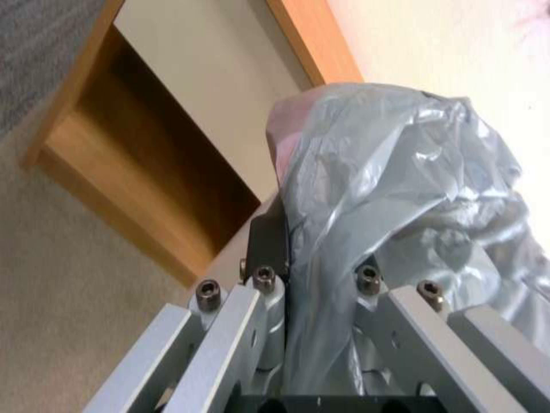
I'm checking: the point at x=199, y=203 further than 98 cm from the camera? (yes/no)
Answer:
no
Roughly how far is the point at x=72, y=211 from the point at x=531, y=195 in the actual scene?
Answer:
~115.3 cm
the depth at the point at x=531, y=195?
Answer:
~81.7 cm
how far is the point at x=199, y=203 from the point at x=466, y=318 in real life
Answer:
~58.1 cm
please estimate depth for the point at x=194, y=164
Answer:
~64.0 cm
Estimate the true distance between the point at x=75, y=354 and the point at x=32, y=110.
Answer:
~31.2 cm
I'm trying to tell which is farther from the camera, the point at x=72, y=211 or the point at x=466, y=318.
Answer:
the point at x=72, y=211
